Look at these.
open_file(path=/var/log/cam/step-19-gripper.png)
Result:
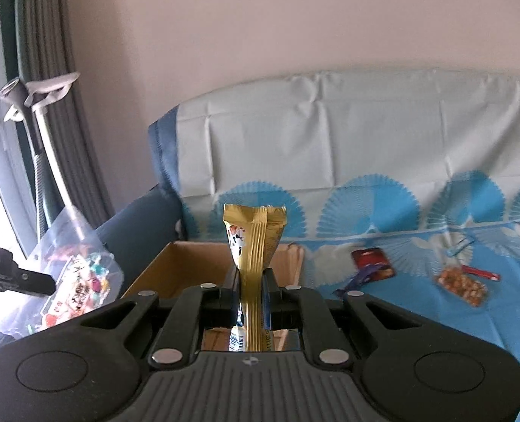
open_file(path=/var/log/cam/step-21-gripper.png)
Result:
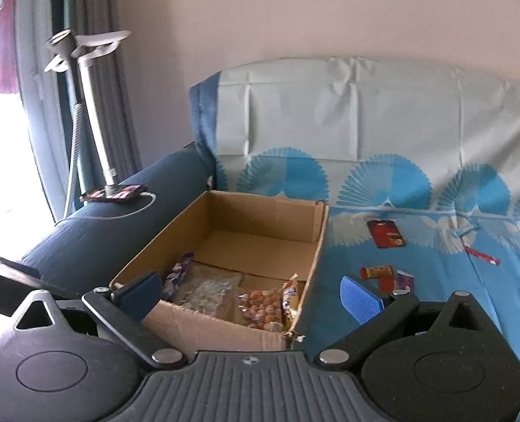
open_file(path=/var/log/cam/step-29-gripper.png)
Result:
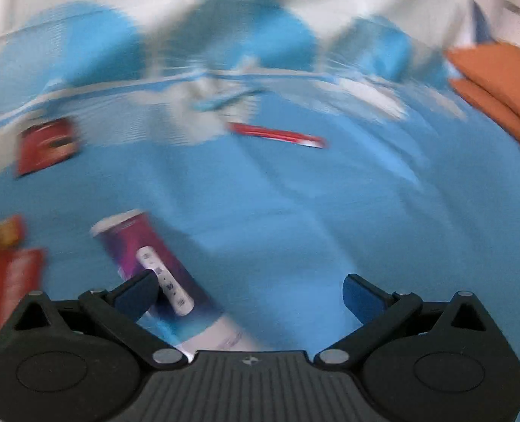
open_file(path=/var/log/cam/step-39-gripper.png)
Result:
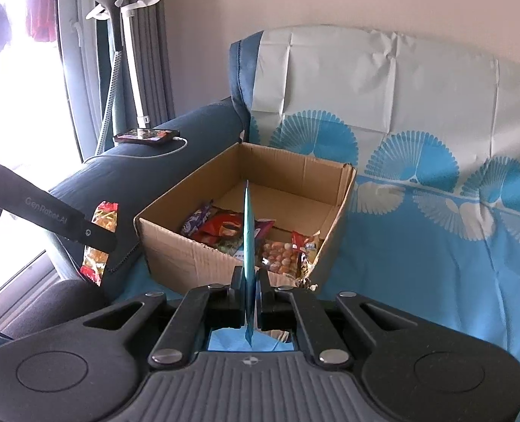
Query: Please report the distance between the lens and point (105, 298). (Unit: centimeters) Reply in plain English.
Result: About 42.7 centimetres.
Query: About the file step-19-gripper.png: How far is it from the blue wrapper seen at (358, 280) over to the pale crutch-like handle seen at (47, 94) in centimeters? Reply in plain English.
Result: I get 99.5 centimetres.
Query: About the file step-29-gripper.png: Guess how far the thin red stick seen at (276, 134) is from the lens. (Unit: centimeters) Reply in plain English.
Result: Its depth is about 30.5 centimetres.
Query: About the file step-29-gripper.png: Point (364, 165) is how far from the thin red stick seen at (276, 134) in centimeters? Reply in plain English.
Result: The distance is about 10.2 centimetres.
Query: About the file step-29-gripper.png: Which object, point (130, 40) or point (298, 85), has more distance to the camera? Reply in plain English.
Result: Farther: point (298, 85)
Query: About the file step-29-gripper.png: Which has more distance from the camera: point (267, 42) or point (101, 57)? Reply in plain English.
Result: My answer is point (267, 42).
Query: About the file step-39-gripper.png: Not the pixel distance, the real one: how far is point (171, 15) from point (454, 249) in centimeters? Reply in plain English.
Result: Around 129.7 centimetres.
